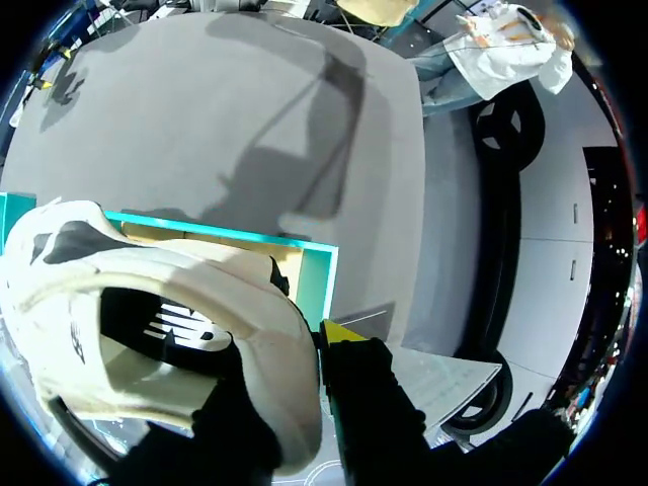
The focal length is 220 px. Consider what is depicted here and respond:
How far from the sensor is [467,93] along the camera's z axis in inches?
27.92

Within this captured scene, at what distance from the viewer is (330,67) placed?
1.253 feet

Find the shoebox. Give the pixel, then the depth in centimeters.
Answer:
[305, 265], 34.9 centimeters

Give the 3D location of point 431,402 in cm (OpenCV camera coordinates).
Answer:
(12.9, 18.1, 16.5)

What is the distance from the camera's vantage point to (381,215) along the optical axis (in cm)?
42.7

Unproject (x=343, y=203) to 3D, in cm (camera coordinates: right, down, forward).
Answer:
(5.1, -7.5, 40.1)

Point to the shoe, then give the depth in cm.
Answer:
(183, 294), 6.7 cm

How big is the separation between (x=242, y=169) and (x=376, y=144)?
0.929 ft

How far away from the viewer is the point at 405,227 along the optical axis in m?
0.449

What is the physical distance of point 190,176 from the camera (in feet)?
1.033

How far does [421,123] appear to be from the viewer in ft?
1.526

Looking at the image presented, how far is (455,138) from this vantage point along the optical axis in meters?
1.581

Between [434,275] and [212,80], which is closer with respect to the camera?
[212,80]

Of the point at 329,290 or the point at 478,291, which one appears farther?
the point at 478,291

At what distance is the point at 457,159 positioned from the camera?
1580 millimetres

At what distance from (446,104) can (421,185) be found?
90.8 centimetres

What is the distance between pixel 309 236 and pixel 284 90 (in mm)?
306

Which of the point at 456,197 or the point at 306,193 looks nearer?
the point at 306,193

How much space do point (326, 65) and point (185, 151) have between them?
370mm
